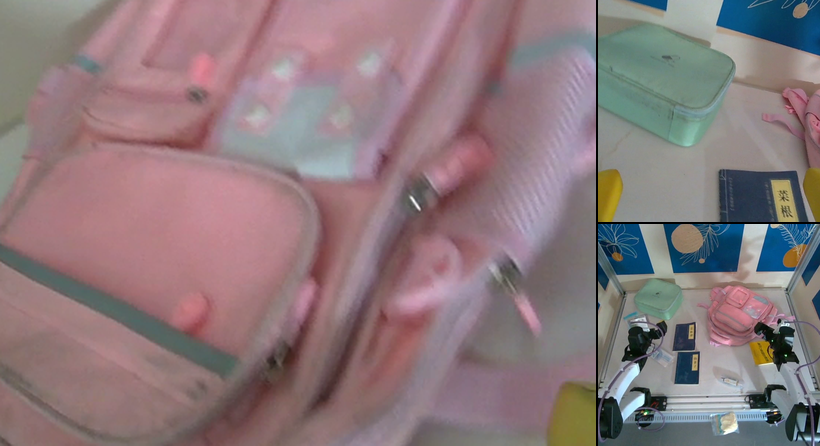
Along the approach axis only, how far from the fingertips to the student bag at pixel (273, 248)? Give it in centimeters. Format: JSON
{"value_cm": 15.1}
Does the ray from the fingers go within 2.5 centimeters of the student bag at pixel (273, 248)? Format: JSON
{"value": false}
